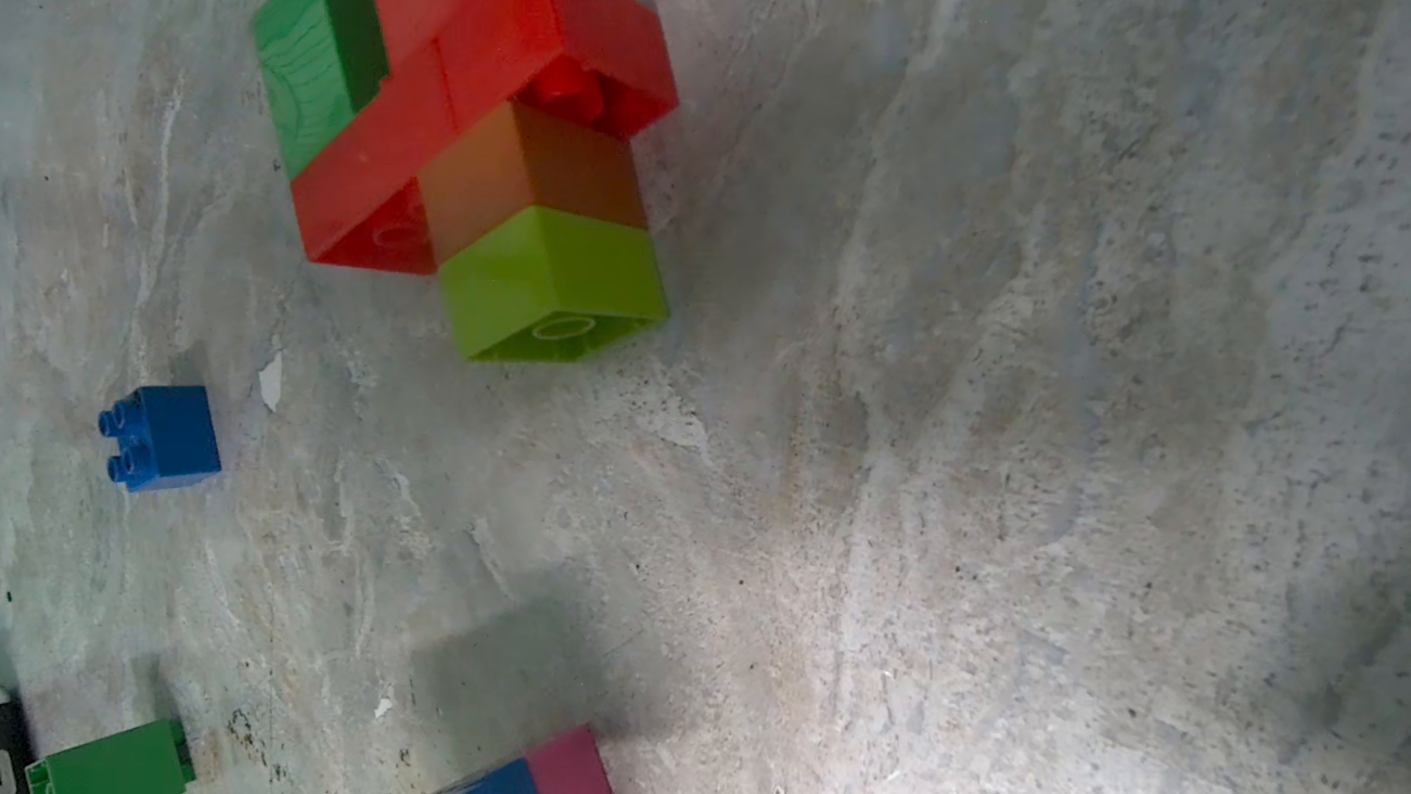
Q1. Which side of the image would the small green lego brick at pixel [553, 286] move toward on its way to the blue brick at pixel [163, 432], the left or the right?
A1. Left.

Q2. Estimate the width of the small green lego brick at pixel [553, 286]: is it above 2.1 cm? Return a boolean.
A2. True

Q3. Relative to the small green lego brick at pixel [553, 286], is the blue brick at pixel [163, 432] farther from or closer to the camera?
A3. Farther.

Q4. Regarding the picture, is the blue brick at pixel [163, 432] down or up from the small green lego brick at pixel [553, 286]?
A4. Down.

